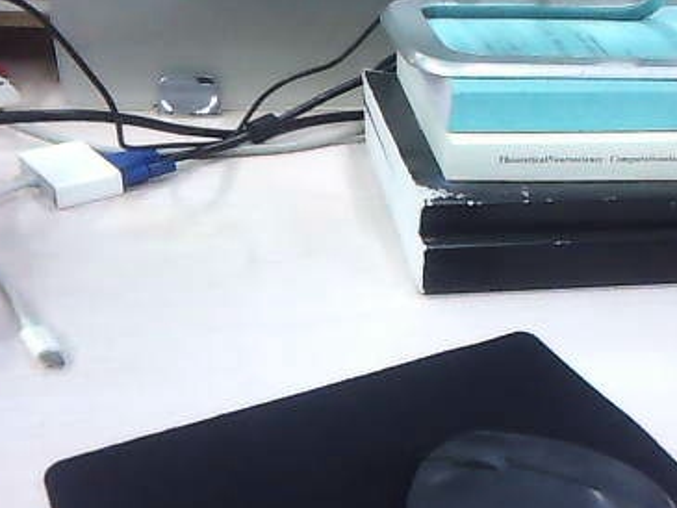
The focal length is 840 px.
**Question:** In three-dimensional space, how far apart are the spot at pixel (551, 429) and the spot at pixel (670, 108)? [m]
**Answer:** 0.207 m

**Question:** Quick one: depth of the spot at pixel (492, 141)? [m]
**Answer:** 0.436 m

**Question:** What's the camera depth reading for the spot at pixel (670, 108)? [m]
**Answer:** 0.445 m

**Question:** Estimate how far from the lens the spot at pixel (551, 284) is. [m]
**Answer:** 0.438 m

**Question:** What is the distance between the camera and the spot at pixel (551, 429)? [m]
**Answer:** 0.341 m

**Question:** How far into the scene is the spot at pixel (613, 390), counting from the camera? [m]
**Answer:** 0.367 m

